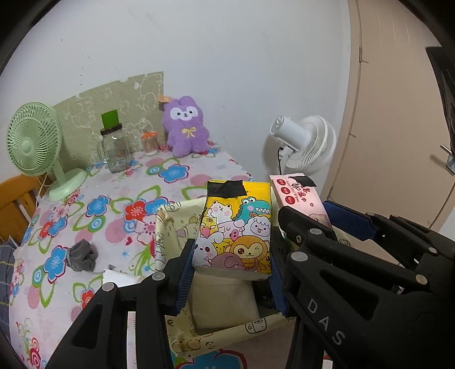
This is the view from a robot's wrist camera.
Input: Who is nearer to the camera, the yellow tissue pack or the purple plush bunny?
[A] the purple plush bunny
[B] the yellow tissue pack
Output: B
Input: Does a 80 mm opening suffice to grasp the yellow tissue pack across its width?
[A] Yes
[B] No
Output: A
